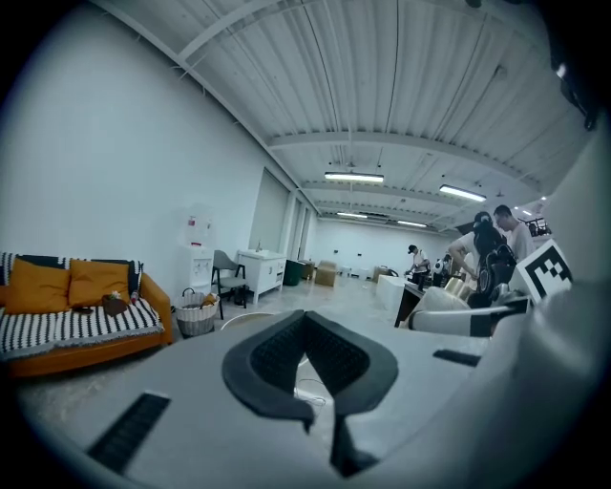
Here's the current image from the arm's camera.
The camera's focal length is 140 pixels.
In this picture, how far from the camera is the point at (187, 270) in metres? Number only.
1.2
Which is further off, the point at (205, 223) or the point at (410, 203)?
point at (410, 203)
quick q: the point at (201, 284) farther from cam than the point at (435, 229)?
No
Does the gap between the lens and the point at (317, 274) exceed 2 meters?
Yes
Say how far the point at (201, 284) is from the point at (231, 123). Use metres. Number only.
2.2
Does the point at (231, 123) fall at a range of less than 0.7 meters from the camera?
No
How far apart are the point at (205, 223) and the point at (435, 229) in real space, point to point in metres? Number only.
7.0
